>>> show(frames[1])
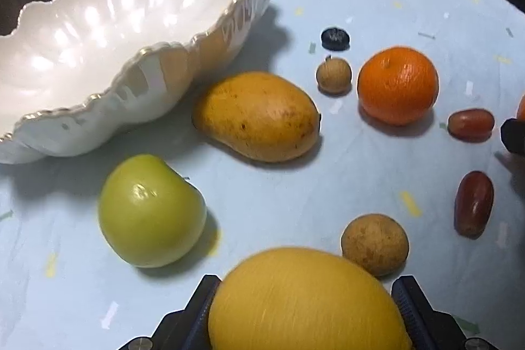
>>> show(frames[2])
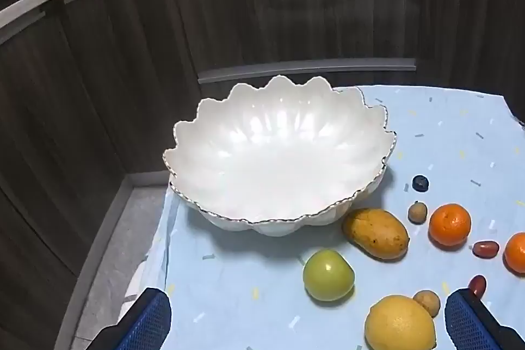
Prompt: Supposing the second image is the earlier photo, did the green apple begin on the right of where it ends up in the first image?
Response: yes

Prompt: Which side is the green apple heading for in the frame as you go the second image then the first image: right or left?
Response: left

